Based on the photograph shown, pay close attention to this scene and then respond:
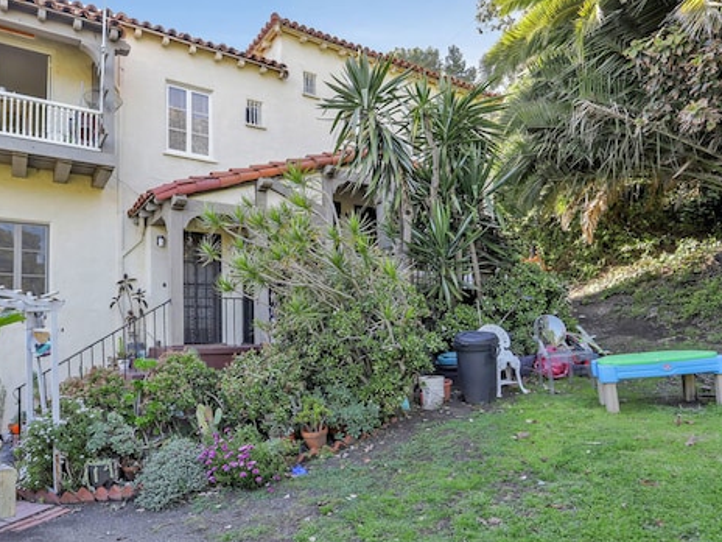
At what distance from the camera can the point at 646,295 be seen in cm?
1384

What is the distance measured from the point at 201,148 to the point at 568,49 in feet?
26.7

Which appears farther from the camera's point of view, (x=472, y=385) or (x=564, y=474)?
(x=472, y=385)

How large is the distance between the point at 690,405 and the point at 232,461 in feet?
17.9

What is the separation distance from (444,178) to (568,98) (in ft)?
13.6

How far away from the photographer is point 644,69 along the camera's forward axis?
418 inches

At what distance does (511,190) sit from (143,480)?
10327 millimetres

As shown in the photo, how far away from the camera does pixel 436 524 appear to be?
158 inches

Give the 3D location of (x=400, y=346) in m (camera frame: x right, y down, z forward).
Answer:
(0.49, 0.96, 6.70)

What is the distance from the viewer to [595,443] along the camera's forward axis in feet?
17.3

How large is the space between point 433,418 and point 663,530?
12.1 feet

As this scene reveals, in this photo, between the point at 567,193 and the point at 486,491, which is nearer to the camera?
the point at 486,491

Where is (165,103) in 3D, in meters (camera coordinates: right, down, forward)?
(-4.35, -3.73, 11.18)

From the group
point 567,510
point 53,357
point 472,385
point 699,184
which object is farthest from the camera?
point 699,184

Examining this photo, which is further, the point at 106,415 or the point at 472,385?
the point at 472,385

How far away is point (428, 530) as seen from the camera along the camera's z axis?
393cm

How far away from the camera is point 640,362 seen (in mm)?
6332

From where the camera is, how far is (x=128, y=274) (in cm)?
1019

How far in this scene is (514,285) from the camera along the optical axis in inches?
374

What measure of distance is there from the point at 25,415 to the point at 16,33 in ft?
23.5

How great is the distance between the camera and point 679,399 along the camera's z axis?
23.0 ft

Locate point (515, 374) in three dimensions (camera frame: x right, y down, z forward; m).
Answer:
(2.45, 1.66, 8.59)

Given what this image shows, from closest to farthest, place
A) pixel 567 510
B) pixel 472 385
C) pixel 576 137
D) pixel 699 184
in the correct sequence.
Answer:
pixel 567 510, pixel 472 385, pixel 576 137, pixel 699 184
